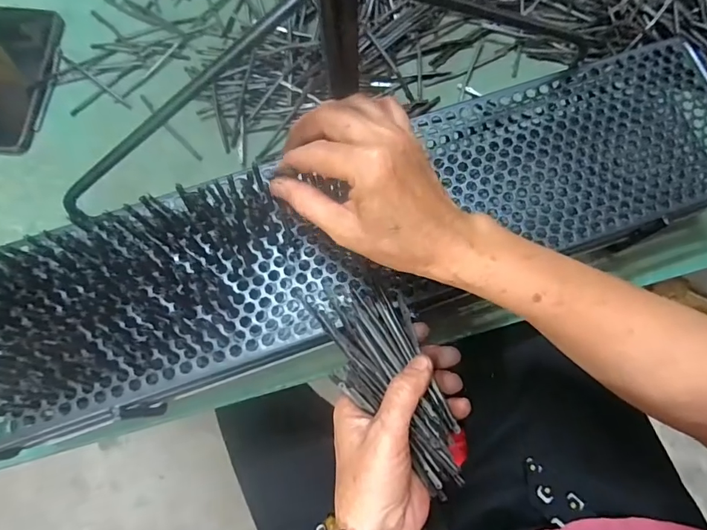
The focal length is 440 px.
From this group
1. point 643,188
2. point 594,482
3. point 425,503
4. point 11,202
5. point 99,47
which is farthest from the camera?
point 99,47

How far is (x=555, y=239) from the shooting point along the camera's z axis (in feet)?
1.058

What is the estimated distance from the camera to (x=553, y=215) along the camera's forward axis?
0.329m

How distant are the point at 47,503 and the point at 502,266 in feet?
3.639

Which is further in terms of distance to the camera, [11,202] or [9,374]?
[11,202]

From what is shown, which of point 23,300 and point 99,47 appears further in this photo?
point 99,47

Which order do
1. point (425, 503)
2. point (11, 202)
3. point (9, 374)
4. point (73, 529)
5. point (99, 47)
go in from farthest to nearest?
point (73, 529) → point (99, 47) → point (11, 202) → point (9, 374) → point (425, 503)

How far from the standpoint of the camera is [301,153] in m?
0.264

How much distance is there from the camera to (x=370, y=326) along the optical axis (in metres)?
0.297

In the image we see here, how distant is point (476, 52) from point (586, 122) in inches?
6.68

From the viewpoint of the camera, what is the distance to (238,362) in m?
0.311

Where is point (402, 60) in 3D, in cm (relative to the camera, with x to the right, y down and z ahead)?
(5.2, -21.6, 46.0)

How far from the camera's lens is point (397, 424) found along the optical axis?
0.842ft

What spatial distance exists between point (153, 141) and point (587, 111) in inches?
15.75

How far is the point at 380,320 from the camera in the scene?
30.1 cm

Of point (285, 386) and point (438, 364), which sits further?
point (285, 386)

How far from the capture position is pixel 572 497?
369mm

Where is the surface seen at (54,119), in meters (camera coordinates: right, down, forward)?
(-0.303, -0.148, 0.459)

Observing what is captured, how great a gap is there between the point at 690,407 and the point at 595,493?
0.167 meters

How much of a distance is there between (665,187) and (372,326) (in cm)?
25.3

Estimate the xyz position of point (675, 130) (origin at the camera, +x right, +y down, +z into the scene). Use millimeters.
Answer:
(260, -109, 341)

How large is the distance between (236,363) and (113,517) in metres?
0.857

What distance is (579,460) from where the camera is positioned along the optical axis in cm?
38.2
